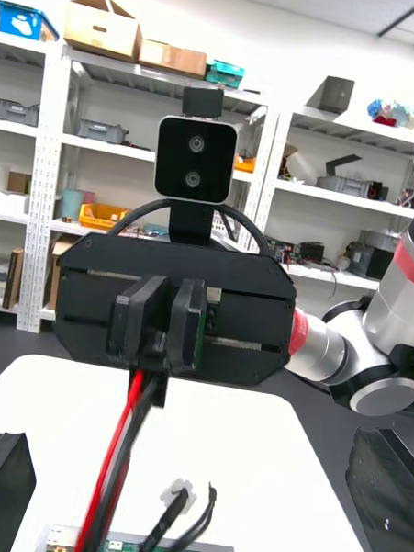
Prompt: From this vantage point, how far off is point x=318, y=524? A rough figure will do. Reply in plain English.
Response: Looking through the camera, point x=318, y=524 is about 24 inches away.

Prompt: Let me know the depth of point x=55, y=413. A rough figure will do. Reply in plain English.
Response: From where the picture was taken, point x=55, y=413 is about 29 inches away.

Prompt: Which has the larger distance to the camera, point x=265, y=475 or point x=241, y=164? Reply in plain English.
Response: Between point x=241, y=164 and point x=265, y=475, the one that lies farther from the camera is point x=241, y=164.

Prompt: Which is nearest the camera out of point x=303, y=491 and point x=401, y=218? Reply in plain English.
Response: Comparing point x=303, y=491 with point x=401, y=218, the nearer to the camera is point x=303, y=491.

